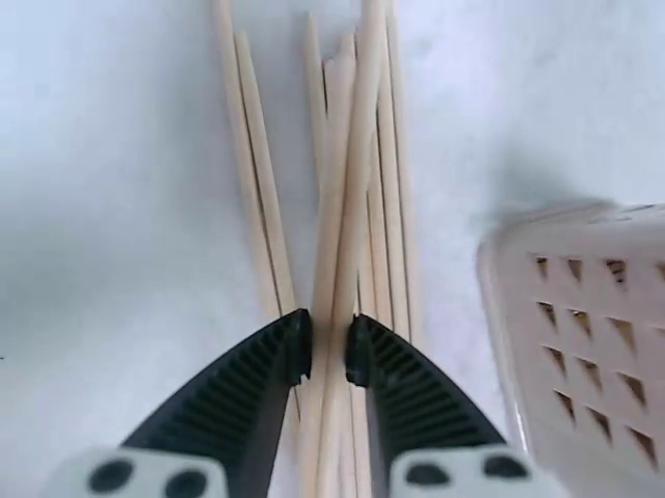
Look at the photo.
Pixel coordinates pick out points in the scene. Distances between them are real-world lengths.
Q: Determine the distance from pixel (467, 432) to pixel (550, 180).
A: about 132 mm
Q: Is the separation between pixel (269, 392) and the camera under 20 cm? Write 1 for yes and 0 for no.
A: 1
